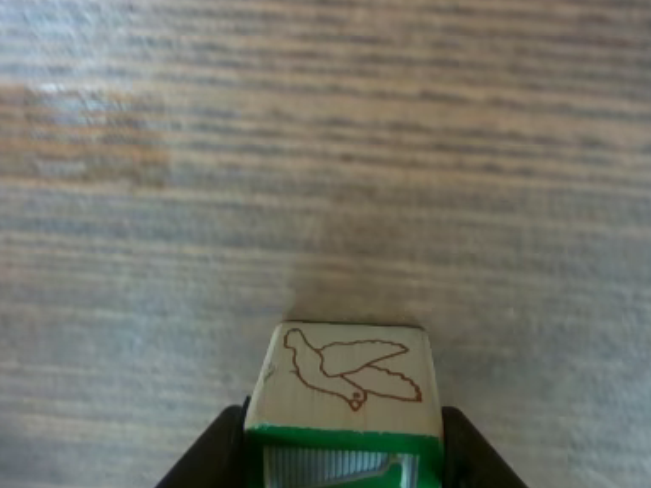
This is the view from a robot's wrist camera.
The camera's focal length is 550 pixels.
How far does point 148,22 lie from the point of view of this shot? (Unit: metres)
Around 0.090 metres.
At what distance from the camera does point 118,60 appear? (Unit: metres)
Around 0.093 metres.
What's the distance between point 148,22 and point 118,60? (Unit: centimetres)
Around 0.8 centimetres.
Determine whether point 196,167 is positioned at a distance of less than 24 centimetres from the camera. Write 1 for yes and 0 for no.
1
